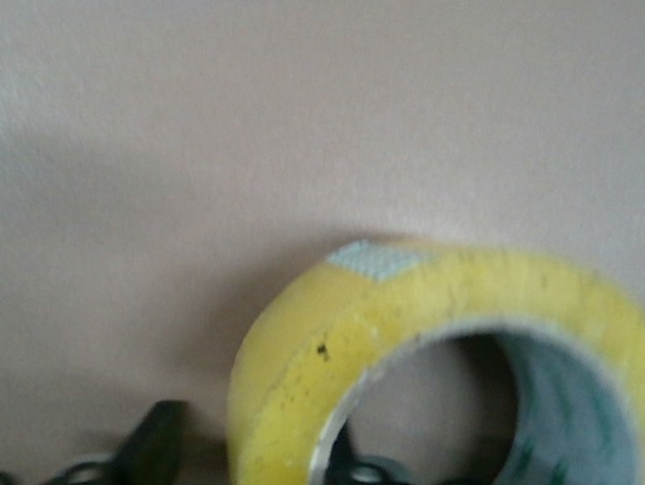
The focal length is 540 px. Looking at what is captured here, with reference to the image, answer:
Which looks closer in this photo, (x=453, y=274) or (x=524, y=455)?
(x=453, y=274)

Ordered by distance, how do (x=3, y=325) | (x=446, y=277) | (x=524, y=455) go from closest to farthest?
(x=446, y=277), (x=3, y=325), (x=524, y=455)

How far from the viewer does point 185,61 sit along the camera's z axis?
5.59 inches

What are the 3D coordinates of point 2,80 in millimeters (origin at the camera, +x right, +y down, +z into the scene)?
(-83, -42, 132)

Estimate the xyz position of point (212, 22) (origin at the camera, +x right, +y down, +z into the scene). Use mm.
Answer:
(-30, -60, 143)

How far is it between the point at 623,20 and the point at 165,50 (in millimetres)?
137

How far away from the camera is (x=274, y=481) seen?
0.364ft

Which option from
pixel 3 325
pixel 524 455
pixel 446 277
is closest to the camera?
pixel 446 277

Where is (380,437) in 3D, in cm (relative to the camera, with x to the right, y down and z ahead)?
(1.7, 5.7, 15.7)

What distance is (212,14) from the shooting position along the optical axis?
143mm

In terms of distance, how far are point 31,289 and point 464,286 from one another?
0.109 metres

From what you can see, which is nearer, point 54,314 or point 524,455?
point 54,314

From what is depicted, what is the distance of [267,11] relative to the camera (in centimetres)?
14.6

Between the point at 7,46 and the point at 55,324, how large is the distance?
7.4cm

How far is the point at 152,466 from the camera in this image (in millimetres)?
133

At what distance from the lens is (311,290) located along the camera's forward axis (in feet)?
0.439

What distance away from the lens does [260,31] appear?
14.6 cm

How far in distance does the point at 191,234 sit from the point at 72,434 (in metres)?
0.064

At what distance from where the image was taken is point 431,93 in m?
0.157

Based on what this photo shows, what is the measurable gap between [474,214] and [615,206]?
4.7cm

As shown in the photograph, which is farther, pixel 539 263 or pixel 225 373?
pixel 225 373

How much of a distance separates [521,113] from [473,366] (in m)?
0.076

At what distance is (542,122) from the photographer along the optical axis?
0.541 ft
